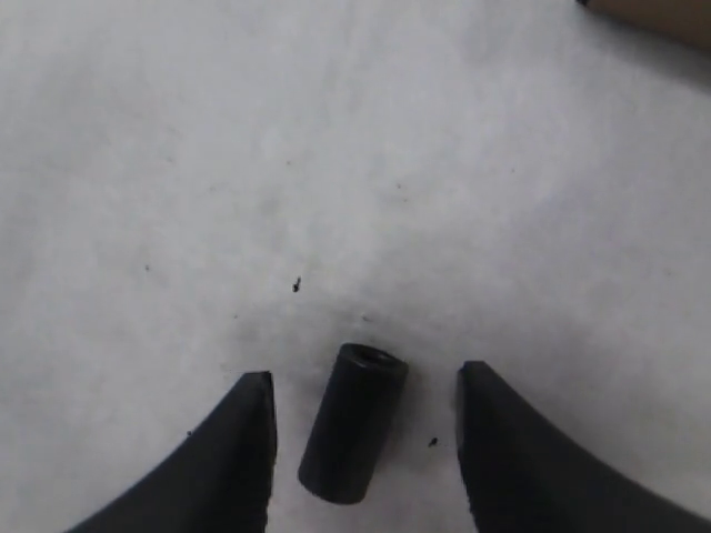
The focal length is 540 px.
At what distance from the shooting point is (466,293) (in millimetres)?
140

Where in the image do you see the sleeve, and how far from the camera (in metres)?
(353, 439), 0.128 metres

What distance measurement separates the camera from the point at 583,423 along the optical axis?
0.138m

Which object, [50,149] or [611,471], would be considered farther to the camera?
[50,149]

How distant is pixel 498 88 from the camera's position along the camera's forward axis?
13.8 centimetres

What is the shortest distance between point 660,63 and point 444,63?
0.052 meters

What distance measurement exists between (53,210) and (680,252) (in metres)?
0.163

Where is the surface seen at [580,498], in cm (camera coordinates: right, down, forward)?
(2.8, 3.3, 7.1)

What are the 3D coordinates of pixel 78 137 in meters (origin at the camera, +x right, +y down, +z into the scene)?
(-0.076, -0.029, 0.148)

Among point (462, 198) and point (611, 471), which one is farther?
point (462, 198)

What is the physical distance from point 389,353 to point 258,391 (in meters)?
0.045

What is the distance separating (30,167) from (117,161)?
2.4 cm

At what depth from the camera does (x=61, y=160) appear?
14.9 cm

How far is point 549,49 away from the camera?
137mm

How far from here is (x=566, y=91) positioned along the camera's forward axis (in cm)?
13.7

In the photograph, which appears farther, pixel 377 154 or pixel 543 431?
pixel 377 154

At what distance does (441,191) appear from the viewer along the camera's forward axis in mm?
140

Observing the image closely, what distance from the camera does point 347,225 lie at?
14.2 cm
